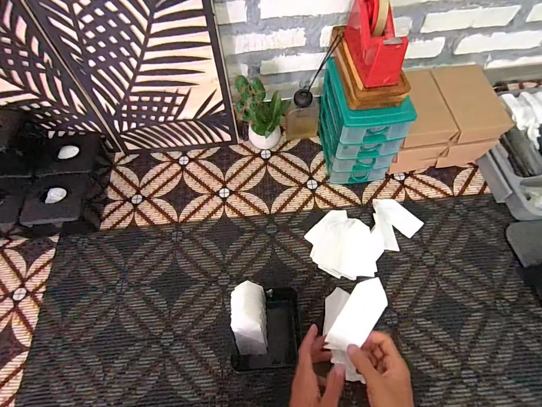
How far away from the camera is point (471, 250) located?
636 mm

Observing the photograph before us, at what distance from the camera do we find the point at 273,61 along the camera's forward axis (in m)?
0.690

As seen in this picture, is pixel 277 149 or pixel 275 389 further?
pixel 277 149

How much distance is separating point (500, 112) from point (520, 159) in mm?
146

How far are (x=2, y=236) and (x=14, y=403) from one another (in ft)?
1.254

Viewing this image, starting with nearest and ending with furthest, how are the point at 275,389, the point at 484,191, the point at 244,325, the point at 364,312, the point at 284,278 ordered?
1. the point at 364,312
2. the point at 244,325
3. the point at 275,389
4. the point at 284,278
5. the point at 484,191

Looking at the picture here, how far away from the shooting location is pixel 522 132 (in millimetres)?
720

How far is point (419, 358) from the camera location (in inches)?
21.36

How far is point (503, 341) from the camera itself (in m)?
0.550

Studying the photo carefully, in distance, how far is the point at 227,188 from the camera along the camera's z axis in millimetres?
742

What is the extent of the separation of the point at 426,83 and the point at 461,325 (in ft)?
1.694

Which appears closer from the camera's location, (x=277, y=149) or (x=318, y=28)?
(x=318, y=28)

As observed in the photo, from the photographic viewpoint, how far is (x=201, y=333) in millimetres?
582

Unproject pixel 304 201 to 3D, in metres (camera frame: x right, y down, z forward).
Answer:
(0.078, -0.004, 0.713)

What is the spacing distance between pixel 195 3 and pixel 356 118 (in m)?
0.350

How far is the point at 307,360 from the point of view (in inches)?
16.25

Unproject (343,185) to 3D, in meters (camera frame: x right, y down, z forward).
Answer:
(0.176, -0.044, 0.731)

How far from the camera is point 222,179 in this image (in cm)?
75.5

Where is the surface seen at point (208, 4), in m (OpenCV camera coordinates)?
(-0.111, -0.351, 0.531)

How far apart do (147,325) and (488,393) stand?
623 mm

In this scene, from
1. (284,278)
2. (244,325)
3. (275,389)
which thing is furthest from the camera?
(284,278)

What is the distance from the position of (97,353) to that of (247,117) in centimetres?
57.9

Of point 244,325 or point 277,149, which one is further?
point 277,149
